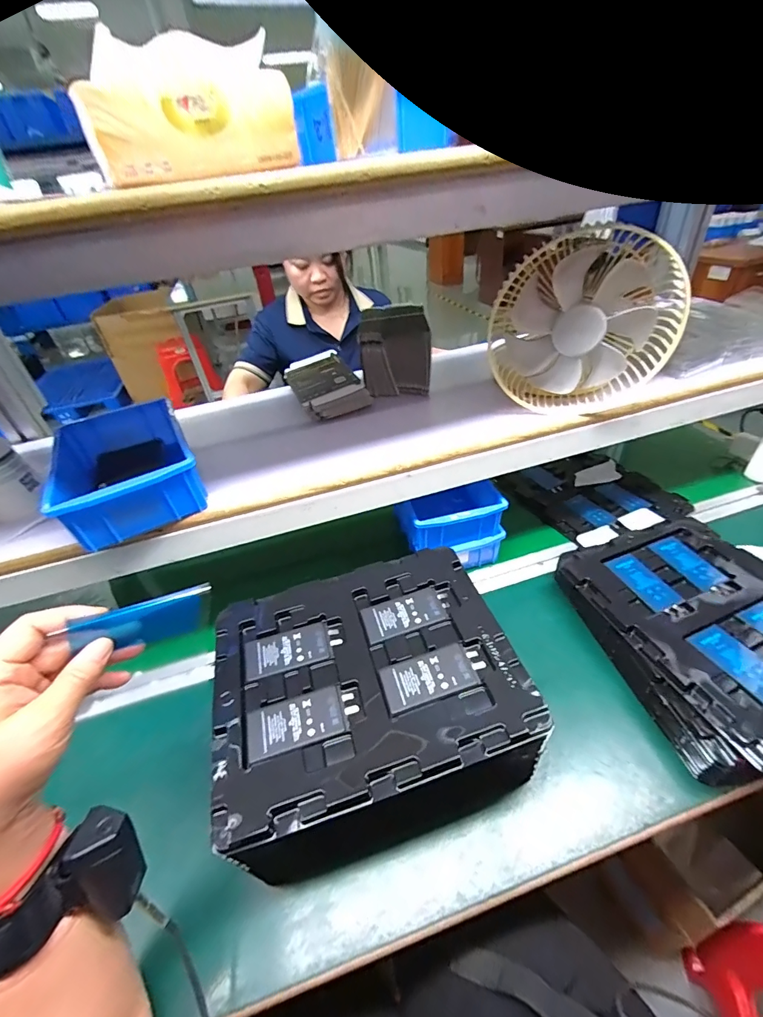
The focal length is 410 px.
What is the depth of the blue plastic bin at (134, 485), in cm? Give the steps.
Endpoints: (40, 510), (195, 457)
Actual span ≈ 18.4 cm
Span in the image = sqrt((195 - 40)^2 + (510 - 457)^2) = 164 px
Depth = focal length * actual span / span in the image = 410 * 18.4 / 164 = 46.0 cm
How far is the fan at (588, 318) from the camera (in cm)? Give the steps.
Endpoints: (490, 318), (689, 318)
Actual span ≈ 22.8 cm
Span in the image = 689 - 490 = 199 px
Depth = focal length * actual span / span in the image = 410 * 22.8 / 199 = 47.0 cm
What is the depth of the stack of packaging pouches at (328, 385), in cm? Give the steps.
Endpoints: (294, 395), (360, 371)
Actual span ≈ 10.6 cm
Span in the image = sqrt((360 - 294)^2 + (395 - 371)^2) = 70 px
Depth = focal length * actual span / span in the image = 410 * 10.6 / 70 = 62.1 cm
